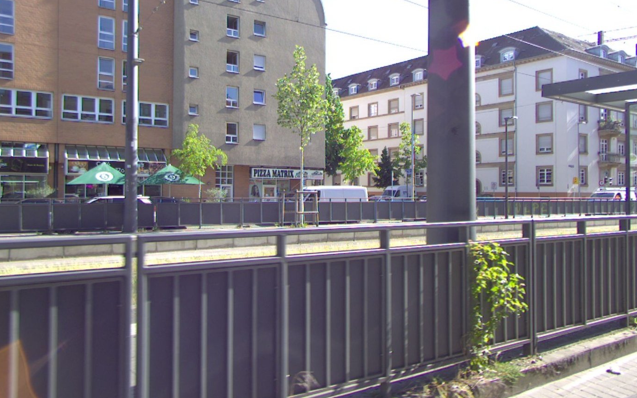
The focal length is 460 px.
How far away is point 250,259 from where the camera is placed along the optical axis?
29.2 ft

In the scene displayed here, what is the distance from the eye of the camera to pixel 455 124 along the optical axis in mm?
3516

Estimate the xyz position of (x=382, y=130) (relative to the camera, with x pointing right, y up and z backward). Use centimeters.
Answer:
(863, 912, -6347)

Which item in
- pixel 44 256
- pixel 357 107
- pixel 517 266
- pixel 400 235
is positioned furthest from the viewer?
pixel 357 107

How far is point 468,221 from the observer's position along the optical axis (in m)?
3.07

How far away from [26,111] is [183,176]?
443 inches

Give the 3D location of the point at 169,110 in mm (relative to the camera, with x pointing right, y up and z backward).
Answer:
(-11170, 6371, -33109)

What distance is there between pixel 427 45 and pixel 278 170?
34.8 meters

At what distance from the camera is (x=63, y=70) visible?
29.0 meters

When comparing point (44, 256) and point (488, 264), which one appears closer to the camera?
point (488, 264)

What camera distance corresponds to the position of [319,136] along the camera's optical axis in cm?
4021

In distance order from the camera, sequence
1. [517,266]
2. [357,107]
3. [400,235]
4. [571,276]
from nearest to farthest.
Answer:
1. [517,266]
2. [571,276]
3. [400,235]
4. [357,107]

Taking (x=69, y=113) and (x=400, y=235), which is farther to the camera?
(x=69, y=113)

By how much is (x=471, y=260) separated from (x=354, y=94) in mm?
65756

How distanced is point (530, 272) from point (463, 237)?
86cm

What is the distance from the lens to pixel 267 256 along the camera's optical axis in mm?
9887

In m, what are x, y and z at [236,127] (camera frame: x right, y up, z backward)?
(-6.52, 5.46, -35.65)

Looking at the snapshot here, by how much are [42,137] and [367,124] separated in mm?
45243

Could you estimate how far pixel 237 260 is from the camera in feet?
28.6

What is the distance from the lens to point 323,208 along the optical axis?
667 inches

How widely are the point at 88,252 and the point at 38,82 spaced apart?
24149 millimetres

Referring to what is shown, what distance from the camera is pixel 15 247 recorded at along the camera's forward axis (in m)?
8.91

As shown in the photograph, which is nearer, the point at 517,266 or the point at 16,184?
the point at 517,266
